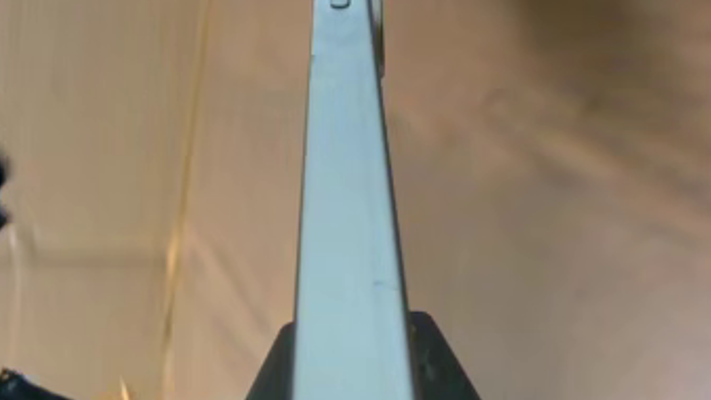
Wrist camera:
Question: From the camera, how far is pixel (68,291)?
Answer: About 0.797 m

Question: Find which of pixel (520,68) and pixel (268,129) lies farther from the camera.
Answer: Pixel (268,129)

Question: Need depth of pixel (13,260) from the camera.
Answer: About 0.760 m

